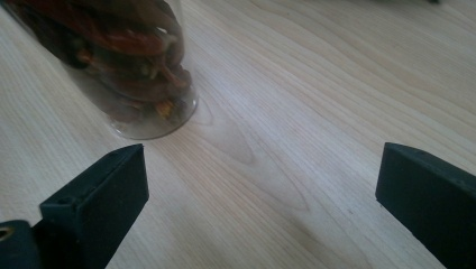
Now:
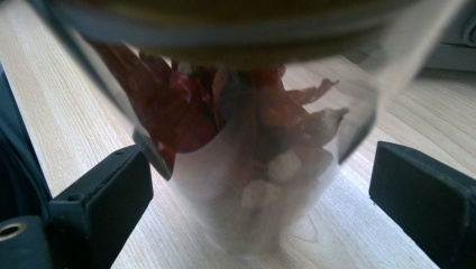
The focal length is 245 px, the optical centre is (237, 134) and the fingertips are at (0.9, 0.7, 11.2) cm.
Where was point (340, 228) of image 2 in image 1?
[235, 112]
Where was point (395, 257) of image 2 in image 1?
[281, 131]
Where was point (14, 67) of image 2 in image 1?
out of view
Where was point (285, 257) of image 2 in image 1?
[181, 138]
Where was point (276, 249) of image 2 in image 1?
[172, 133]
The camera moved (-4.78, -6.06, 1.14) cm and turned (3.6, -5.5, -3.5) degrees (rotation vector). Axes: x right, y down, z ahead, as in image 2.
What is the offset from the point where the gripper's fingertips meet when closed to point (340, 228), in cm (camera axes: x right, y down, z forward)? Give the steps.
Same point in image 1: (235, 112)
Lens distortion: small
Corrected for the turn = (235, 112) rotated by (-3.6, 5.5, 3.5) degrees = (259, 128)
Shift in y = 128 - 228 = -100 px
Pixels from centre = 128 - 134 = -6 px
Depth = (focal length * move down - pixels from centre * move ahead) / shift = (245 * (-6.06) - (-6) * 1.14) / (-100) = (-1484.7 - (-6.84)) / (-100) = -1477.86 / (-100) = 14.8 cm
Right of the camera = (x - centre x) * depth / focal length = (340 - 237) * 14.8 / 245 = 6.2 cm
Down from the camera = (y - centre y) * depth / focal length = (228 - 134) * 14.8 / 245 = 5.7 cm
From the fingertips = (right, down, depth) - fingertips = (6.2, 5.7, 14.8) - (0.9, 0.7, 11.2) = (5.3, 5.0, 3.6) cm
Between the fingers? no
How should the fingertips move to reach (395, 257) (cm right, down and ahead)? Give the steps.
Same point in image 1: (281, 131)
Lens distortion: small
Corrected for the turn = (281, 131) rotated by (-3.6, 5.5, 3.5) degrees = (305, 150)
Shift in y = 150 - 257 = -107 px
Pixels from centre = 150 - 134 = 16 px
Depth = (focal length * move down - pixels from centre * move ahead) / shift = (245 * (-6.06) - 16 * 1.14) / (-107) = (-1484.7 - 18.24) / (-107) = -1502.94 / (-107) = 14.0 cm
Right of the camera = (x - centre x) * depth / focal length = (395 - 237) * 14.0 / 245 = 9.0 cm
Down from the camera = (y - centre y) * depth / focal length = (257 - 134) * 14.0 / 245 = 7.0 cm
From the fingertips = (right, down, depth) - fingertips = (9.0, 7.0, 14.0) - (0.9, 0.7, 11.2) = (8.1, 6.3, 2.8) cm
Between the fingers? no
